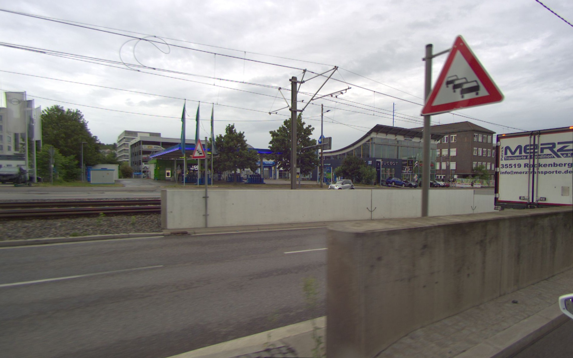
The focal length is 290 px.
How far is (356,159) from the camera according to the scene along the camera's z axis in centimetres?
5819

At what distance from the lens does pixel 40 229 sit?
8.46 meters

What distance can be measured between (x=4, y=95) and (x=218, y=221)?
2817 centimetres

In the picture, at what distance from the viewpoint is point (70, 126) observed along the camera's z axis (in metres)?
45.9

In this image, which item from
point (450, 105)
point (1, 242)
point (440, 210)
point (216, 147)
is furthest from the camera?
point (216, 147)

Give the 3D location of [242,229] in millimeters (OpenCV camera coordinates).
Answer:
(-1689, 1688, 10751)

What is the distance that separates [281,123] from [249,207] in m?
31.8

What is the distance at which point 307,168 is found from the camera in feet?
146

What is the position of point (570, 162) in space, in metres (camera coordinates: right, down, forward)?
(9.64, -0.63, 10.06)

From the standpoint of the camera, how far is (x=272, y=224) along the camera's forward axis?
38.9 ft

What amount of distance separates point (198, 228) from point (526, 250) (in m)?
9.04

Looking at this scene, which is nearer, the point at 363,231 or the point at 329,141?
the point at 363,231

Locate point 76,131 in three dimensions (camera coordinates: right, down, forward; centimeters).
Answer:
(-3743, -840, 5182)

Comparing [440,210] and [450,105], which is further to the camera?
[440,210]

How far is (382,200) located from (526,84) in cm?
1400

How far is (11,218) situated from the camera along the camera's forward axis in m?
9.42

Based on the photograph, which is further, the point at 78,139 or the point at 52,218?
the point at 78,139

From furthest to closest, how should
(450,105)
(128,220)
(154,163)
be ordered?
(154,163), (128,220), (450,105)

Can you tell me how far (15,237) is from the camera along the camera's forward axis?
25.7 feet

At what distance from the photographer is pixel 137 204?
12.6 meters

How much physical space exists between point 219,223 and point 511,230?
9672mm

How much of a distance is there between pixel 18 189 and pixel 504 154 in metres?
30.9

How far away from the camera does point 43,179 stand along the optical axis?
31.0m
